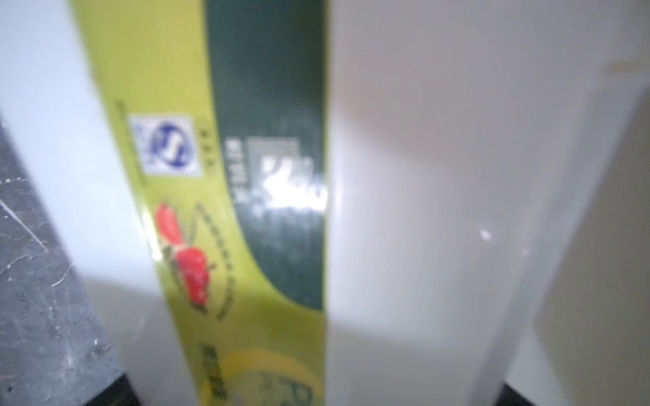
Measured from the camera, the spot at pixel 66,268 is 153 mm away.
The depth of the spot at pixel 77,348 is 163 mm.
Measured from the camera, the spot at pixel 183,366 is 61 mm away.
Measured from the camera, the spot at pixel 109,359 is 160 mm away.
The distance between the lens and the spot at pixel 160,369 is 62 mm.
